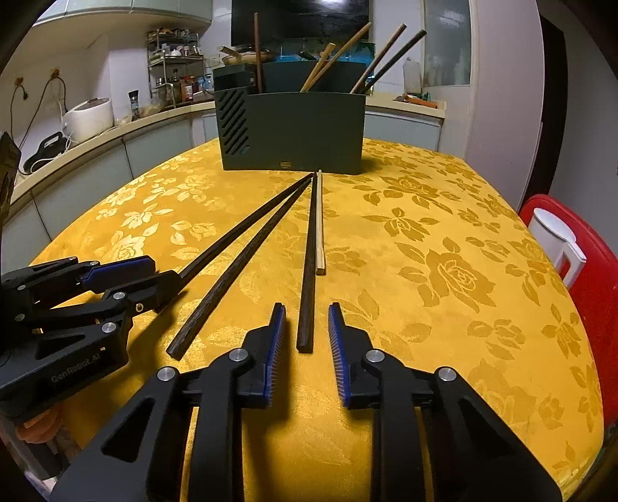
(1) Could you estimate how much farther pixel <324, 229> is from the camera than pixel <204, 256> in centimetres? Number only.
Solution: 3.2
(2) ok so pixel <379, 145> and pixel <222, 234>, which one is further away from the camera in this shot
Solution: pixel <379, 145>
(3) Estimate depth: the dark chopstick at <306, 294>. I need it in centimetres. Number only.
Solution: 14.3
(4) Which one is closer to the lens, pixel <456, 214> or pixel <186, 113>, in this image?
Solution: pixel <456, 214>
